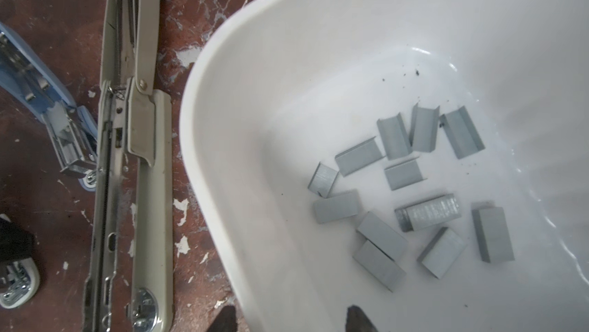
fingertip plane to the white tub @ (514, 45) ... 64 mm
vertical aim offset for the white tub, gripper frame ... 92 mm up
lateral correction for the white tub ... Right
